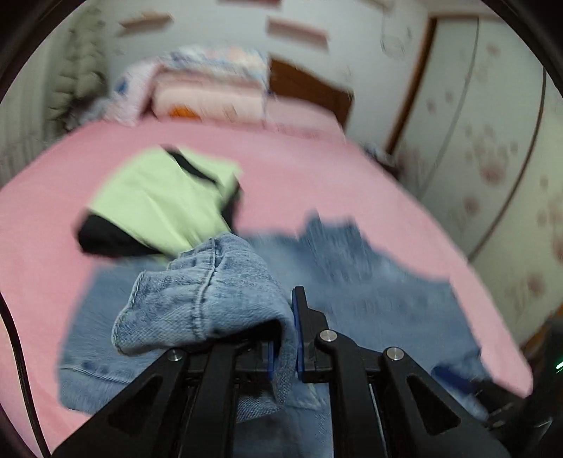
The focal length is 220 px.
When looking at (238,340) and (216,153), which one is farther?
(216,153)

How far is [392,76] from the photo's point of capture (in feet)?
4.741

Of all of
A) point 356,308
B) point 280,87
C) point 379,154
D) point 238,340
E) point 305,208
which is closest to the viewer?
point 238,340

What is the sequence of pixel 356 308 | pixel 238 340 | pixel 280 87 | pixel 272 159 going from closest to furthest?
pixel 238 340 → pixel 356 308 → pixel 272 159 → pixel 280 87

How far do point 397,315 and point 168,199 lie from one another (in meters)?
0.433

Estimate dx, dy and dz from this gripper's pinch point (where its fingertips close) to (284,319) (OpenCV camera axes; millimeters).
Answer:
(1, -5, -53)

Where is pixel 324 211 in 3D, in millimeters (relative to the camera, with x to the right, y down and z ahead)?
(112, -68, 543)

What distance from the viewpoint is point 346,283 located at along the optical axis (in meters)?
0.340

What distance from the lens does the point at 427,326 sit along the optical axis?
0.975ft

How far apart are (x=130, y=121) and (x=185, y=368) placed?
4.132 ft

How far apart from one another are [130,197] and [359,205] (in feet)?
1.960

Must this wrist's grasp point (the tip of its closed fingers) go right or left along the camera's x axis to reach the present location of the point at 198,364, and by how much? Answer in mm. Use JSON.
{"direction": "left", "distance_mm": 30}

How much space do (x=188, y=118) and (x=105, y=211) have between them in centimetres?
95.7

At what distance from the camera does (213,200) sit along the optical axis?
0.339 meters

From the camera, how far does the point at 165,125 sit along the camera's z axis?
0.851m

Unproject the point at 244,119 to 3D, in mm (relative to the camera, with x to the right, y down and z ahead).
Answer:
(-194, -636, 1029)

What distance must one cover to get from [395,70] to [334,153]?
1463 millimetres

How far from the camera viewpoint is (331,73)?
56.60 inches

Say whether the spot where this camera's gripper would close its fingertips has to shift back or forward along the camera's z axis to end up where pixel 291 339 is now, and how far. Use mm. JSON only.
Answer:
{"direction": "back", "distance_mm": 52}

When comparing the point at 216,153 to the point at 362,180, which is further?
the point at 362,180

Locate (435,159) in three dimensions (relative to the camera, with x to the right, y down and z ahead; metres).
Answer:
(1.291, -0.663, 1.388)

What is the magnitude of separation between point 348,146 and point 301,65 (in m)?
0.844

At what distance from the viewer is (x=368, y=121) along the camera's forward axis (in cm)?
174.4

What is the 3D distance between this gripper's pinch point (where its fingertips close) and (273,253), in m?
0.208

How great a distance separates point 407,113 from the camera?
1.657 m

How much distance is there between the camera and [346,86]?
152.3 centimetres

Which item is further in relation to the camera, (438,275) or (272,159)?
(272,159)
